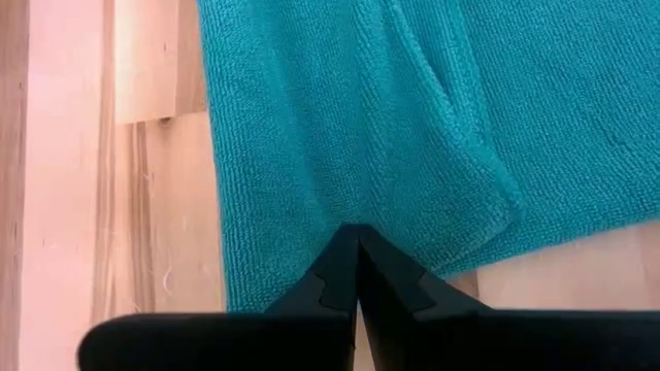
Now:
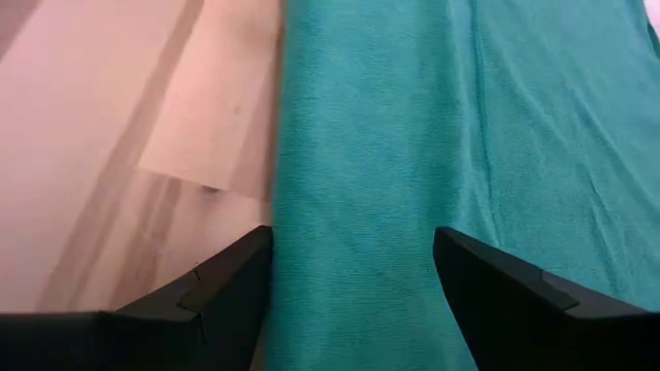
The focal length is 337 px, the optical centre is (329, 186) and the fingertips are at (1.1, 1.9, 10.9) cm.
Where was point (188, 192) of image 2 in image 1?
[150, 128]
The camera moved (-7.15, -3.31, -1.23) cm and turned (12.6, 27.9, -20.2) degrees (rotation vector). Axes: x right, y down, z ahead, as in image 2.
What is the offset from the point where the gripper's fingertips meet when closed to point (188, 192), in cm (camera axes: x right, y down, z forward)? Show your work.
In image 1: (150, 128)
Lens distortion: small
Corrected for the turn = (150, 128) rotated by (-12.6, -27.9, 20.2) degrees = (-102, 70)
Parallax in x = -102 - 188 = -290 px
Pixels from centre = -102 - 329 = -431 px
Depth = (focal length * move right - pixels from centre * move ahead) / parallax = (337 * (-7.15) - (-431) * (-1.23)) / (-290) = (-2409.55 - 530.13) / (-290) = -2939.68 / (-290) = 10.1 cm
Right of the camera = (x - centre x) * depth / focal length = (188 - 329) * 10.1 / 337 = -4.2 cm
Down from the camera = (y - centre y) * depth / focal length = (192 - 186) * 10.1 / 337 = 0.2 cm
From the fingertips = (right, down, depth) - fingertips = (-4.2, 0.2, 10.1) - (1.1, 1.9, 10.9) = (-5.3, -1.7, -0.8) cm
Would closing now pinch that exact spot? no
